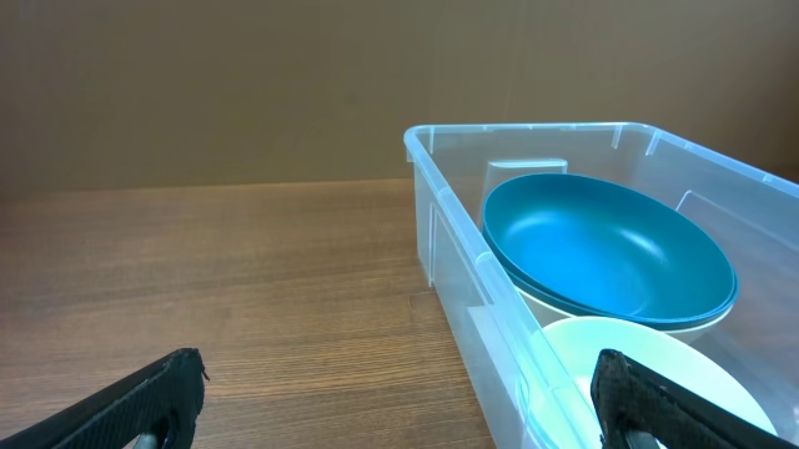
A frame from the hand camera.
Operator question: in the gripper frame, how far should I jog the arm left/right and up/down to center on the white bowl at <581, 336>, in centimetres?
11.7 cm right / 10.7 cm down
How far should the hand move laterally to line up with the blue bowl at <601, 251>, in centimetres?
20.1 cm right
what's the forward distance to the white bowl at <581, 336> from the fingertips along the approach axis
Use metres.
roughly 0.132 m
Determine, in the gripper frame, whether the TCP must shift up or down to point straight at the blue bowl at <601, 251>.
down
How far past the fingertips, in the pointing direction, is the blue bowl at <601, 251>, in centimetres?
roughly 28.1 cm
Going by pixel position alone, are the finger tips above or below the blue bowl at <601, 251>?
below
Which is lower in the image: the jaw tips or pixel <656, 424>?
pixel <656, 424>
